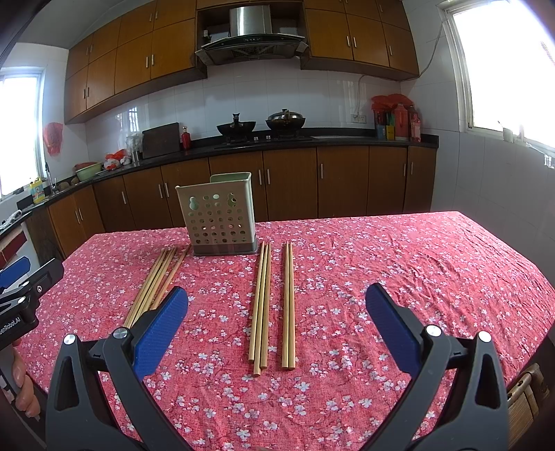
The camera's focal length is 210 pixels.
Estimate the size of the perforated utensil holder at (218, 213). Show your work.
Physical size ≈ 15.8 cm
Edge pixels: (212, 175), (220, 254)
Size in pixels = √((220 - 212)² + (254 - 175)²) = 79 px
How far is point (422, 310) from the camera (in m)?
0.230
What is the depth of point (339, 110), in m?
1.845
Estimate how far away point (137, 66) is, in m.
1.164
